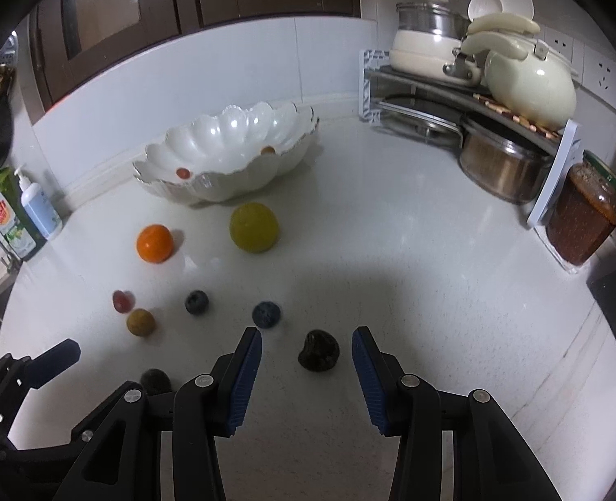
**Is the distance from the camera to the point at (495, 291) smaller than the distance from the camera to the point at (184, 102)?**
Yes.

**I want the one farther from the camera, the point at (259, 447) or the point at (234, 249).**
When the point at (259, 447) and the point at (234, 249) are compared by camera distance, the farther is the point at (234, 249).

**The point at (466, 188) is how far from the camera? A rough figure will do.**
The estimated depth of the point at (466, 188) from the camera is 31 centimetres.

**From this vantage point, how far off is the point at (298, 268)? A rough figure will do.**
The depth of the point at (298, 268) is 23 centimetres.

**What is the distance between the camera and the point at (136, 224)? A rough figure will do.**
The estimated depth of the point at (136, 224) from the camera is 31 centimetres.

